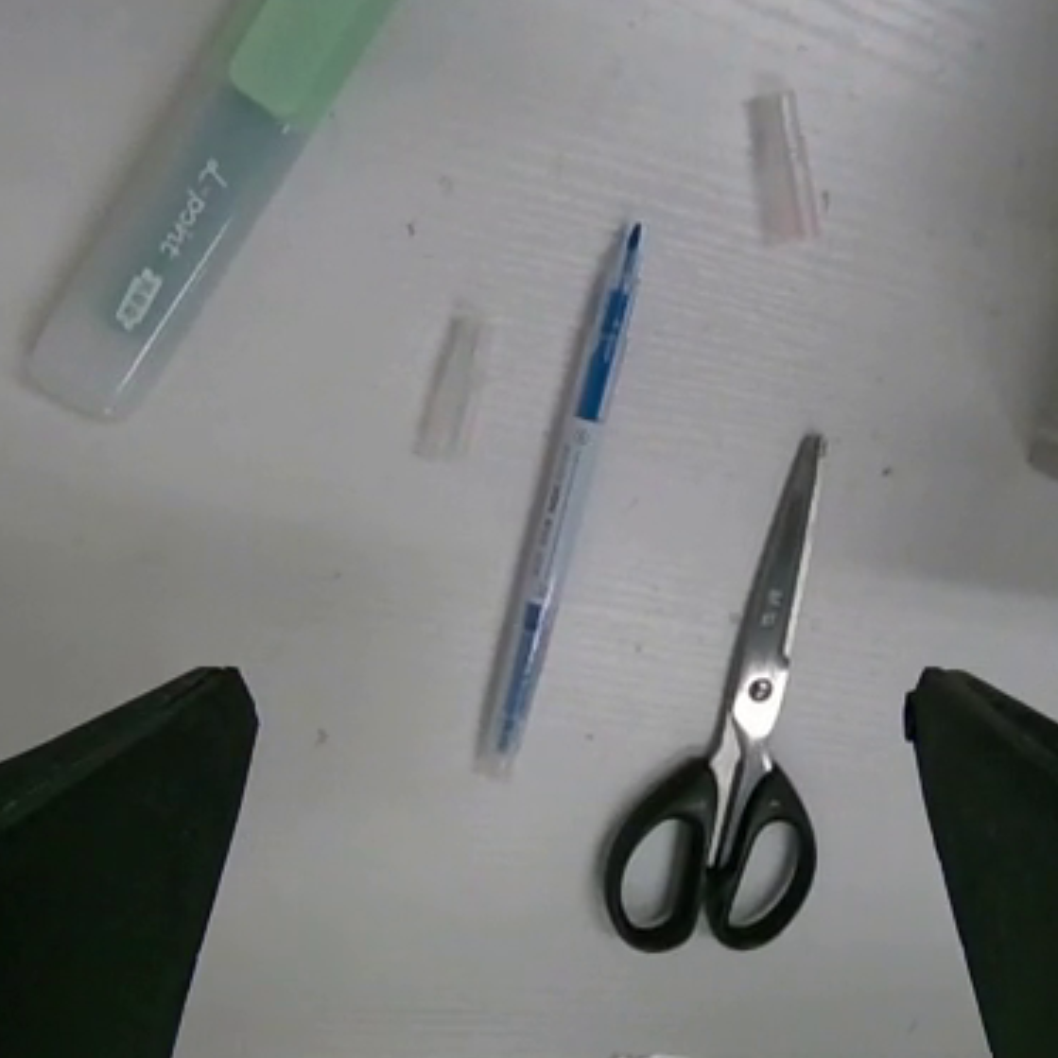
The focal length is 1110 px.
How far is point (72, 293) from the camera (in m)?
0.229
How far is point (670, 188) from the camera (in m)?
0.255
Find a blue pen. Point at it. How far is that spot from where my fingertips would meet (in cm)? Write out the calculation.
Where the fingertips would meet: pixel (579, 690), depth: about 14.9 cm
Blue pen: pixel (568, 483), depth: about 27.5 cm
Forward = object depth - fingertip depth = 27.5 - 14.9 = 12.6 cm
Right of the fingertips: about -0.8 cm
Down from the fingertips: about -3.7 cm
Distance = sqrt(forward^2 + right^2 + down^2) = sqrt(12.6^2 + (-0.8)^2 + (-3.7)^2) = 13.2 cm
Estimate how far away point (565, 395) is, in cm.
26.7
